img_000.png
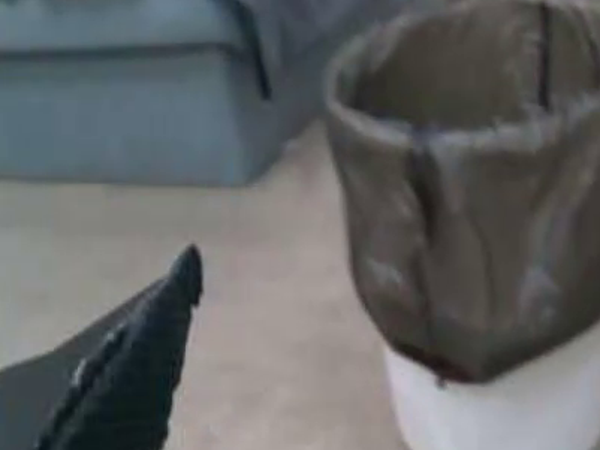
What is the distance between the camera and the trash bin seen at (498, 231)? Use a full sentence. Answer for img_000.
Looking through the camera, the trash bin seen at (498, 231) is about 42.7 cm away.
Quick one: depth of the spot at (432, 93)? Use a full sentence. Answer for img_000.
Measured from the camera, the spot at (432, 93) is 65.5 cm away.
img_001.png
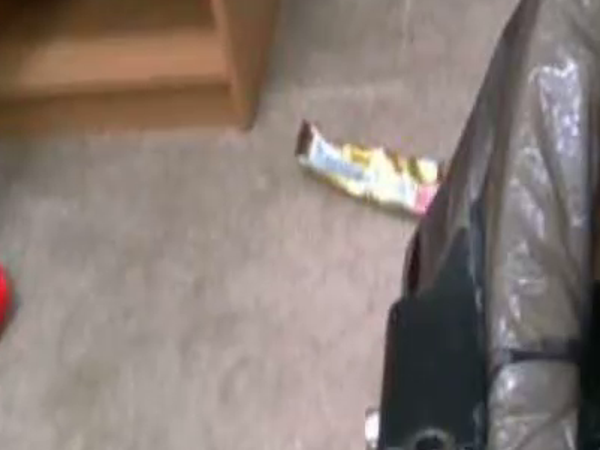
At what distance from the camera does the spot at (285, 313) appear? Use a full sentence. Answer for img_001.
The camera sees the spot at (285, 313) at a depth of 74.7 cm.
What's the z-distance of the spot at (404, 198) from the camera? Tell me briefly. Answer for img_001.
The spot at (404, 198) sits 79.3 cm from the camera.
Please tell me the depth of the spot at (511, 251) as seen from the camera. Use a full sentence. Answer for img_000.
Looking through the camera, the spot at (511, 251) is about 43.2 cm away.
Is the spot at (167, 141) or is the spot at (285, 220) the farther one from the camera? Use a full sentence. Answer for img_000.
Between the spot at (167, 141) and the spot at (285, 220), the one lying at greater depth is the spot at (167, 141).
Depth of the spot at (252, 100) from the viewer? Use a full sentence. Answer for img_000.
Along the camera's viewing axis, the spot at (252, 100) is 116.1 cm out.
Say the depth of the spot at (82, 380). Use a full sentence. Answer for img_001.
The range from the camera to the spot at (82, 380) is 75.0 cm.
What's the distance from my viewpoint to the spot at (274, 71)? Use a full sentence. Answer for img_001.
The camera sees the spot at (274, 71) at a depth of 99.2 cm.
